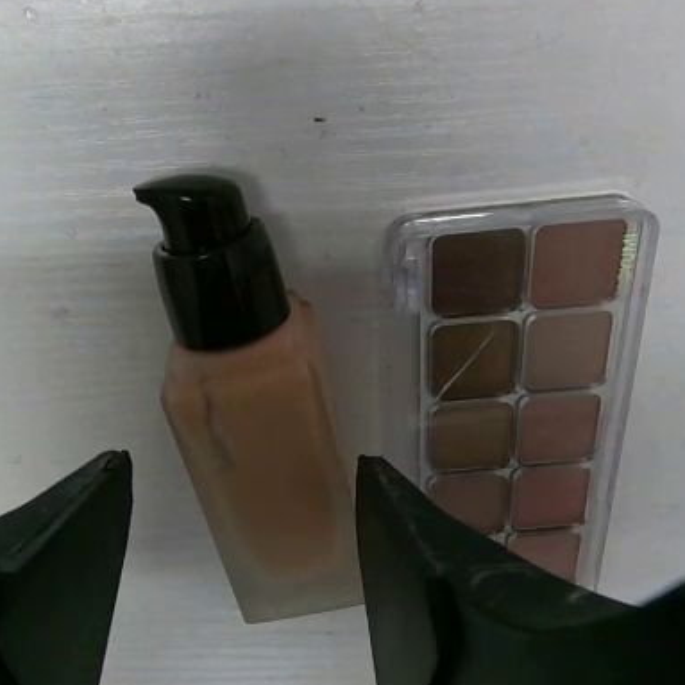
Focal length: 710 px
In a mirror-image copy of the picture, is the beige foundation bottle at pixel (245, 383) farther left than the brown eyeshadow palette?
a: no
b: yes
a
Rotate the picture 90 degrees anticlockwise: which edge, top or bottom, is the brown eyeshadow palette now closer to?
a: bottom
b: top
b
